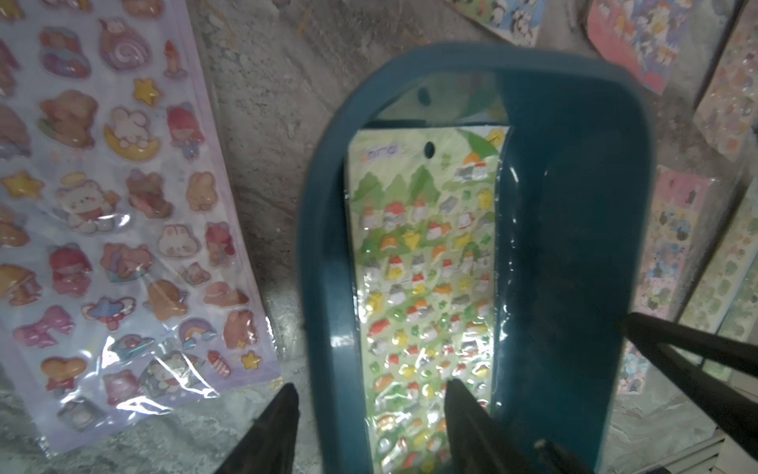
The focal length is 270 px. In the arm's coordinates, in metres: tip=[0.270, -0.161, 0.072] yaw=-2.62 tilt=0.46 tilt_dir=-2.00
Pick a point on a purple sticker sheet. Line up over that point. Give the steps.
Purple sticker sheet: at (123, 230)
Going straight down, the gripper lands at: (333, 317)
Gap right in the picture ≈ -0.085 m
Gap up in the picture ≈ 0.051 m
Picture right, in the arm's axes = (cos(yaw), sin(yaw)) = (cos(-2.62), sin(-2.62)) = (-0.867, -0.498)
Picture up, in the arm's axes = (-sin(yaw), cos(yaw)) = (0.498, -0.867)
Move = gap right × picture right + gap up × picture up = -0.085 × (-0.867, -0.498) + 0.051 × (0.498, -0.867) = (0.099, -0.002) m
Goal = tip + move = (0.270, -0.161) + (0.099, -0.002) = (0.369, -0.163) m
Length of the move = √(0.099² + (-0.002)²) = 0.099 m
Already lined up (within 0.02 m)? 0.099 ≥ 0.02, so no
